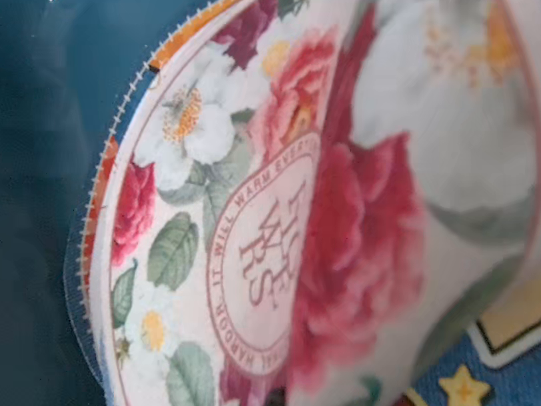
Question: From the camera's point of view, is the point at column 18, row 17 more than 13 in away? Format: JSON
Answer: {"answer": false}

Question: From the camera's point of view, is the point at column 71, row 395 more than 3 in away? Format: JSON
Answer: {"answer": true}

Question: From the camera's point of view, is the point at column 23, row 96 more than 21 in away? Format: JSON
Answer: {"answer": false}

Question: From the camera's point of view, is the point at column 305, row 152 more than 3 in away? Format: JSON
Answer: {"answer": true}

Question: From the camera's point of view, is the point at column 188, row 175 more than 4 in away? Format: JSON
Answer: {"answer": true}

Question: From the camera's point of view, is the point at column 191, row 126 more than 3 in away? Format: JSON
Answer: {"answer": true}

